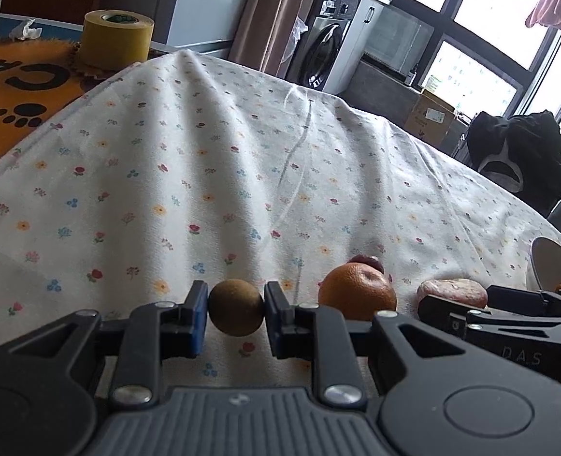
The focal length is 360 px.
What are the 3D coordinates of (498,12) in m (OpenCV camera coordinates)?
(1.690, -1.533, 1.950)

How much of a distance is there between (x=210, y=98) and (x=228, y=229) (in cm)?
16.7

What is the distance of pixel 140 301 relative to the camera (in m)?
0.15

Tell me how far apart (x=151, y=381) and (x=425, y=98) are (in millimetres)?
2601

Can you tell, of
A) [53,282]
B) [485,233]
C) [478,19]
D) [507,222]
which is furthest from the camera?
[478,19]

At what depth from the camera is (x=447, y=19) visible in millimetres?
2177

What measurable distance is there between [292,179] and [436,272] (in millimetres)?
141

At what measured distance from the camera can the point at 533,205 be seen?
105.5cm

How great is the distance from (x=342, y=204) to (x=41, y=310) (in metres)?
0.23

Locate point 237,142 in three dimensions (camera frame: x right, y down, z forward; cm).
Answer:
(-3.4, -6.9, 28.3)

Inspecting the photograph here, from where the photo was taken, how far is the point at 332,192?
295mm

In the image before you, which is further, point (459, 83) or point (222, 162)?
point (459, 83)

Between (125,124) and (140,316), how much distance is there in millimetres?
197

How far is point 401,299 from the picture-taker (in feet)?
0.78

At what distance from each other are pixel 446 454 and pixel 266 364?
0.13m

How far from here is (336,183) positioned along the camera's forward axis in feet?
1.01

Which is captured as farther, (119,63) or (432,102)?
(432,102)

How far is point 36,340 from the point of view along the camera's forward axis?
0.07 m

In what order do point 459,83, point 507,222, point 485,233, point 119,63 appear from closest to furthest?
point 119,63 → point 485,233 → point 507,222 → point 459,83

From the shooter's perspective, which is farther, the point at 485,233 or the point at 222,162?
the point at 485,233

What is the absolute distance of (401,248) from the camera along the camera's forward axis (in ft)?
0.91

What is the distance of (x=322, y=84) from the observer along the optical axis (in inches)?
81.73

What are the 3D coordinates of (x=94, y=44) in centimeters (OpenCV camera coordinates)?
(-19.1, -19.1, 30.3)
